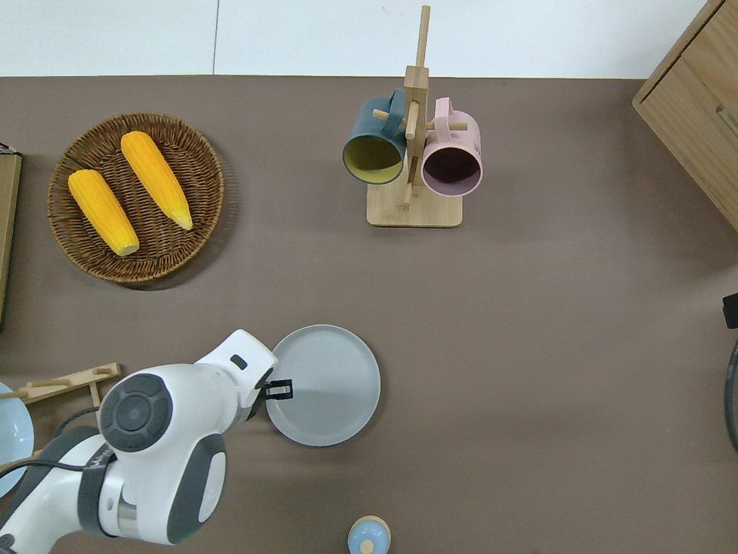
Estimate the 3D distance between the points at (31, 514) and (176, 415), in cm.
15.6
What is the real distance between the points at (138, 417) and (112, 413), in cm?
2.5
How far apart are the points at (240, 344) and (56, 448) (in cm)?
20.3
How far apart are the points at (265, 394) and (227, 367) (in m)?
0.107
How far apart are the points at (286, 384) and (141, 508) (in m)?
0.267
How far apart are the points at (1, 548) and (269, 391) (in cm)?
32.3
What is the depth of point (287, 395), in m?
0.750
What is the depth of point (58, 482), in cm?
51.2
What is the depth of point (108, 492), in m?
0.509
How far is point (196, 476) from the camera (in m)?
0.524
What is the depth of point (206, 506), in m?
0.547
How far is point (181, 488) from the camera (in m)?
0.514
